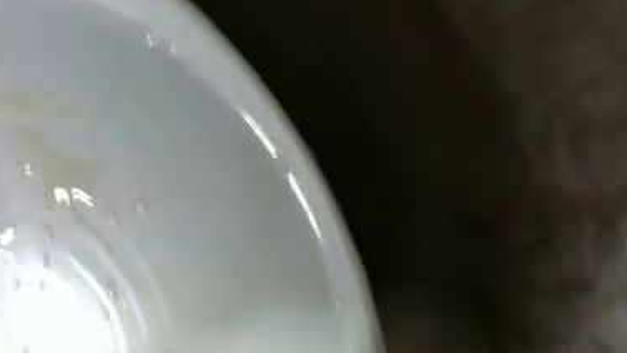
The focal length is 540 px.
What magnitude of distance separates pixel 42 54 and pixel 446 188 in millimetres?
93

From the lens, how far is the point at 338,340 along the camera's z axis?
0.370 ft

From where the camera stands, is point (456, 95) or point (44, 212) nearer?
point (456, 95)

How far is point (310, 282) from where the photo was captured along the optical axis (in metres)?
0.11

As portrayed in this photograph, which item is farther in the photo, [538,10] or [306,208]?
[306,208]

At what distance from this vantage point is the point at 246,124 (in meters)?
0.11

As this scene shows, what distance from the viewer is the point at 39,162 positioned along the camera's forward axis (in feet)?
0.44

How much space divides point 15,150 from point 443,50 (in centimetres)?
10.2

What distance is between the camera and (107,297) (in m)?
0.14

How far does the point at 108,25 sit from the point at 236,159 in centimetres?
3.8

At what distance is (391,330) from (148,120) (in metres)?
0.07

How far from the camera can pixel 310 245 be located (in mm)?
112

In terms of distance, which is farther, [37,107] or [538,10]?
[37,107]

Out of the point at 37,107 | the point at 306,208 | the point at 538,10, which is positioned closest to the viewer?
the point at 538,10

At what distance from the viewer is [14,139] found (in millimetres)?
136

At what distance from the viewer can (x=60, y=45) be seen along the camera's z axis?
126 millimetres

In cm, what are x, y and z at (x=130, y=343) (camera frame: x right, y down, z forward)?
(-4.4, 4.1, 13.4)

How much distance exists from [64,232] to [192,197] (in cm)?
3.7

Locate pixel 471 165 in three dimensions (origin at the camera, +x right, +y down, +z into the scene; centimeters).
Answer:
(3.0, -0.2, 9.9)

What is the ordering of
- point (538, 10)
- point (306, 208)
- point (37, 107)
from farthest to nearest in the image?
1. point (37, 107)
2. point (306, 208)
3. point (538, 10)

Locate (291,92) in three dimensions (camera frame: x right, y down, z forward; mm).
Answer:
(-4, -17, 111)

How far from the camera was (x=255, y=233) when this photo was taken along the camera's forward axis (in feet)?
0.38

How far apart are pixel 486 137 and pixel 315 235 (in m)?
0.04
